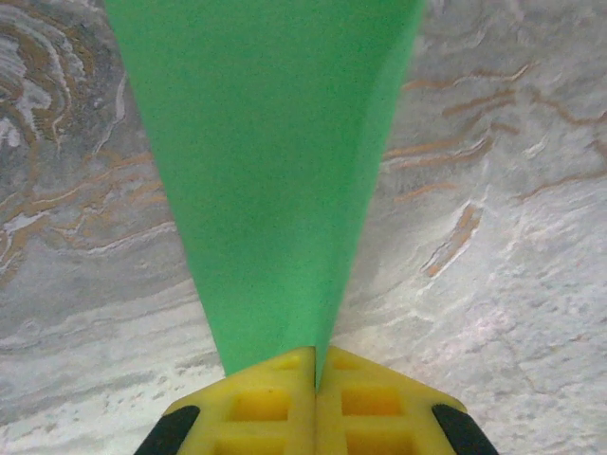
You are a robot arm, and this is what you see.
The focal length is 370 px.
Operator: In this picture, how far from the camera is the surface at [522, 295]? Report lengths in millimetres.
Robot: I'd say 106 mm.
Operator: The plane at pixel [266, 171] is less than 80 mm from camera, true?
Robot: no
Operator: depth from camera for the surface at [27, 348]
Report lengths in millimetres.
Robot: Depth: 95 mm.
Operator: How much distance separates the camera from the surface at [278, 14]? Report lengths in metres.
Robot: It's about 0.101 m away.
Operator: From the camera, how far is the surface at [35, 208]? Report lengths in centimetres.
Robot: Roughly 9.6 cm.
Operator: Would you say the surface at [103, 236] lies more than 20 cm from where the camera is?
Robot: no
